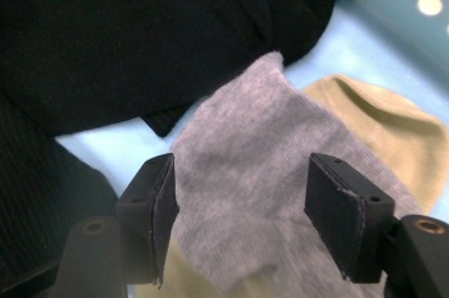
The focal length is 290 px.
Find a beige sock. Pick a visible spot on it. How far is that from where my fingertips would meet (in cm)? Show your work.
Where the fingertips would meet: at (238, 180), depth ≈ 11.2 cm
Beige sock: at (399, 132), depth ≈ 11.9 cm
Forward = object depth − fingertip depth = 11.9 − 11.2 = 0.7 cm
Right of the fingertips ≈ 6.8 cm
Down from the fingertips ≈ -1.9 cm
Distance = √(forward² + right² + down²) = √(0.7² + 6.8² + (-1.9)²) = 7.1 cm
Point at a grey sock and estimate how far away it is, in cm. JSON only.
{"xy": [247, 178], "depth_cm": 9.5}
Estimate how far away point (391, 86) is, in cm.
12.7
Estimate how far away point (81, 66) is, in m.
0.137
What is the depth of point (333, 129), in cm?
9.0
